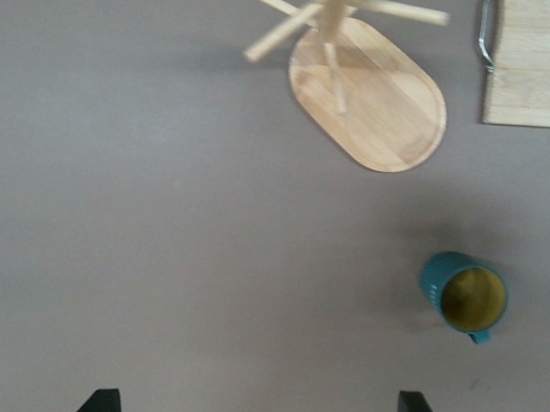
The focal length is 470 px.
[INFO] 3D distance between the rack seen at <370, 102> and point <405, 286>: 249 mm
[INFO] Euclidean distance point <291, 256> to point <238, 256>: 73 mm
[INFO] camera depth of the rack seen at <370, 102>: 603 mm
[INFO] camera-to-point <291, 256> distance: 635 mm
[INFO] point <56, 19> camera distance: 626 mm
